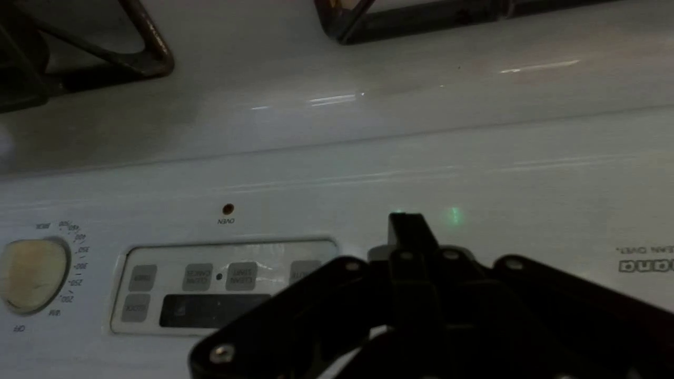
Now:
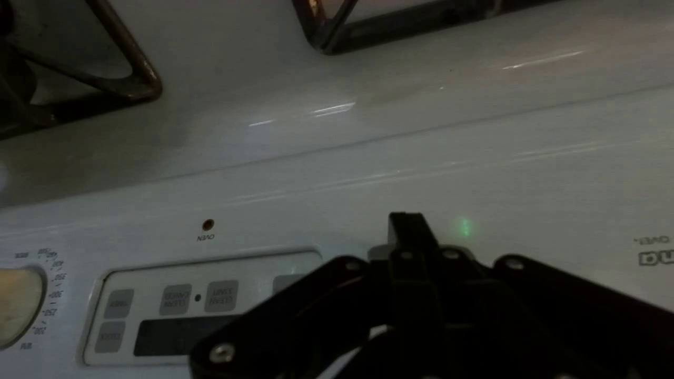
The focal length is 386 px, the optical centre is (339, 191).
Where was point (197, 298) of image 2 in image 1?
[218, 277]
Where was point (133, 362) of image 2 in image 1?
[159, 332]
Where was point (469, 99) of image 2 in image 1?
[475, 97]
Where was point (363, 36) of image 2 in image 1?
[378, 28]
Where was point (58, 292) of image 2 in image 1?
[82, 264]
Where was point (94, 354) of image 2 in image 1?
[121, 323]
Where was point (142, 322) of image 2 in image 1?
[166, 296]
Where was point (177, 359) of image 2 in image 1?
[201, 331]
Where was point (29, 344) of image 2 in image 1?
[58, 311]
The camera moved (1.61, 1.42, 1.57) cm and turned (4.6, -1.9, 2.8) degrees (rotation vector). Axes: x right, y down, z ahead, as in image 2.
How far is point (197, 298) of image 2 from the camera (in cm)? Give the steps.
In image 1: (218, 277)
Lens distortion: small
Without the rotation = (218, 277) rotated by (-4.6, 1.9, -2.8) degrees = (235, 315)
Parallax in x = 235 - 197 = 38 px
Pixels from centre = 235 - 339 = -104 px
Depth = (focal length × move right - pixels from centre × move ahead) / parallax = (386 × 1.61 - (-104) × 1.57) / 38 = (621.46 - (-163.28)) / 38 = 784.74 / 38 = 20.7 cm
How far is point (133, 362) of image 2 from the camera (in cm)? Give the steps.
In image 1: (159, 332)
Lens distortion: small
Without the rotation = (159, 332) rotated by (-4.6, 1.9, -2.8) degrees = (176, 374)
Parallax in x = 176 - 133 = 43 px
Pixels from centre = 176 - 339 = -163 px
Depth = (focal length × move right - pixels from centre × move ahead) / parallax = (386 × 1.61 - (-163) × 1.57) / 43 = (621.46 - (-255.91)) / 43 = 877.37 / 43 = 20.4 cm
